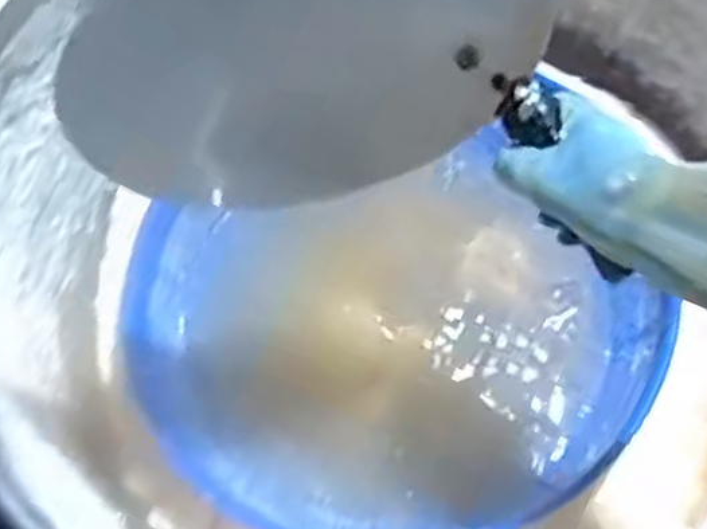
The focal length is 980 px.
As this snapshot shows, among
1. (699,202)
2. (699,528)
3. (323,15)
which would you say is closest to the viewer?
(699,202)

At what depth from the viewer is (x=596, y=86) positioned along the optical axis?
45.81 inches

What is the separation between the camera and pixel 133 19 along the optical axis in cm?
66.5

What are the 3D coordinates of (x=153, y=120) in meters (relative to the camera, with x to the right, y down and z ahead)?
(-0.140, -0.101, 0.714)

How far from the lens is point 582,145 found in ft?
2.125

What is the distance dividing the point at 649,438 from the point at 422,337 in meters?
0.272

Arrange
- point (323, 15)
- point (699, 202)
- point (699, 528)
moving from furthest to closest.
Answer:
point (699, 528) → point (323, 15) → point (699, 202)

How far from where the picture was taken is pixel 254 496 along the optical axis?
3.135 feet

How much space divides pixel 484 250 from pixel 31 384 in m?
0.500

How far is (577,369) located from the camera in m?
1.013

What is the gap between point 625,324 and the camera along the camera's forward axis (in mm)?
1016

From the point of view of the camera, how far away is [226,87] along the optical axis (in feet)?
2.330

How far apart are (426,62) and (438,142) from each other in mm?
69

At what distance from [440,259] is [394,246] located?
54 millimetres

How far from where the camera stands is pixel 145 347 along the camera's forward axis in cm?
104.2

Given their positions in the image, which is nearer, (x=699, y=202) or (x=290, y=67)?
(x=699, y=202)

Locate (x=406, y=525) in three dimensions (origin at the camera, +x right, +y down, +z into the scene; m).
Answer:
(0.054, 0.260, 0.950)

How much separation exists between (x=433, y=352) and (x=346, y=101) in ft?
1.339

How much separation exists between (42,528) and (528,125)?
457mm

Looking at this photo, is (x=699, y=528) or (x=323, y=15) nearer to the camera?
(x=323, y=15)

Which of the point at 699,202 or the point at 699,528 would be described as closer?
the point at 699,202

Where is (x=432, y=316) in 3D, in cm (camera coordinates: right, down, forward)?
(8.9, 5.8, 107.5)

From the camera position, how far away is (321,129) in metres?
0.745
